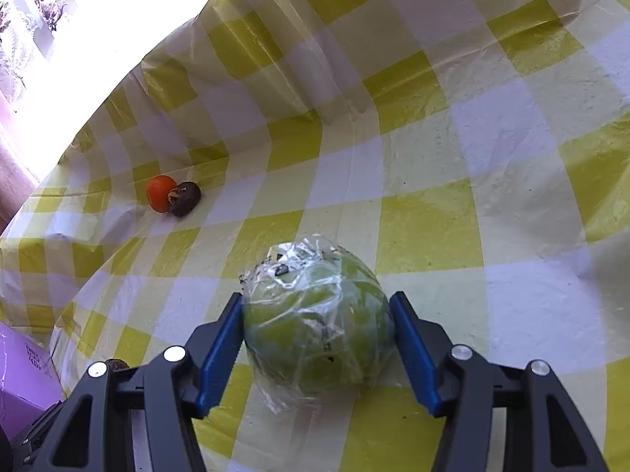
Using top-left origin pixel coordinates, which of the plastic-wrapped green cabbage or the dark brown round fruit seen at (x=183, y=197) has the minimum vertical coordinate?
the dark brown round fruit
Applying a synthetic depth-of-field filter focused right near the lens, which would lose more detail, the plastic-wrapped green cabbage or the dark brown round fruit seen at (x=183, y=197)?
the dark brown round fruit
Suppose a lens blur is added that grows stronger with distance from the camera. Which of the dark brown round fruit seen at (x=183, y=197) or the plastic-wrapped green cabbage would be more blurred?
the dark brown round fruit
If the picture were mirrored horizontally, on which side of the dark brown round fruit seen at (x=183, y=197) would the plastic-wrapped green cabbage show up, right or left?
left
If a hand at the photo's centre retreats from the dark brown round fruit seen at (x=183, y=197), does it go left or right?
right
